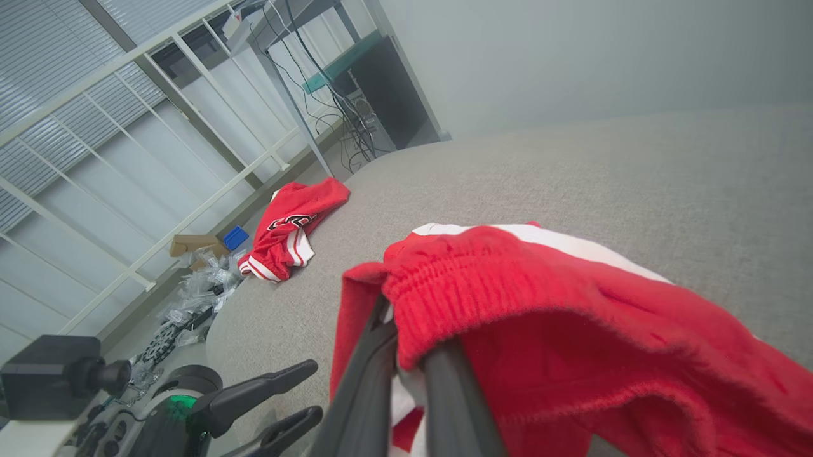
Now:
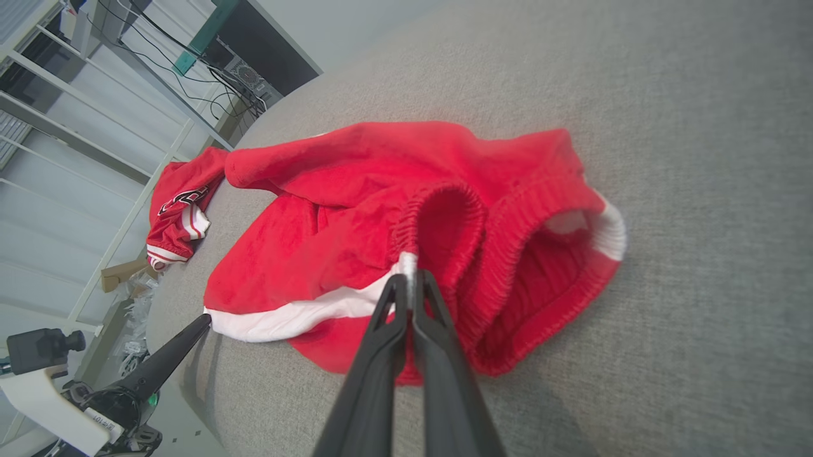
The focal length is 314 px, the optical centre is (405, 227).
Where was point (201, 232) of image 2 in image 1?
[303, 261]
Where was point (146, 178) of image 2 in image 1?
[241, 166]
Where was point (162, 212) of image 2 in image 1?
[273, 228]
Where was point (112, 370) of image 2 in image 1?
[147, 329]
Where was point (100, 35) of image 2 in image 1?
[252, 42]
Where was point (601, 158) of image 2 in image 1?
out of view
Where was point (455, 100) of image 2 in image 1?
[654, 249]
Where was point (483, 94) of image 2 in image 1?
[696, 259]
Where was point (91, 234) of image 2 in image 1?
[178, 201]
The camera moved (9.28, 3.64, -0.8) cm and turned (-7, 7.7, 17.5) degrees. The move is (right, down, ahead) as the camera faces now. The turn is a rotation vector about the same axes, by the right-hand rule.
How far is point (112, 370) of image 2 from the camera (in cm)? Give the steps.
Match in image 1: (147, 329)
Lens distortion: too large to triangulate
Depth by eye ≈ 127.2 cm
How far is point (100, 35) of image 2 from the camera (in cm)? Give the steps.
Match in image 1: (252, 42)
Lens distortion: too large to triangulate
Depth by eye ≈ 89.2 cm
